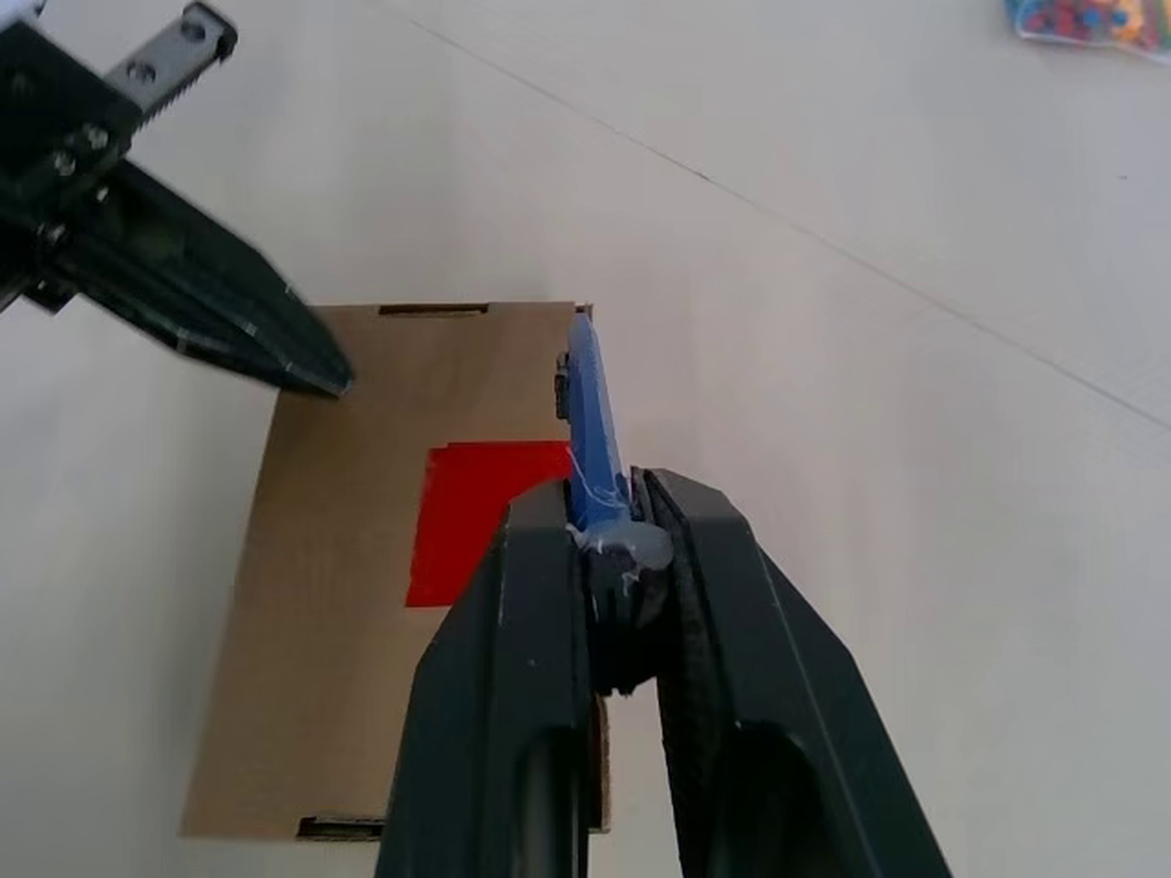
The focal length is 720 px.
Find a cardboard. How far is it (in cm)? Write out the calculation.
Position in the image: (343, 529)
Opposite edges: (325, 836), (447, 307)
Apparent span = sqrt((447 - 325)^2 + (836 - 307)^2) = 543 px
Real span ≈ 13.2 cm
Distance from the camera = focal length * real span / apparent span = 720 * 13.2 / 543 = 17.5 cm
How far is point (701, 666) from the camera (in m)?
0.06
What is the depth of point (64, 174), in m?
0.15
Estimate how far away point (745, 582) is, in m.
0.07
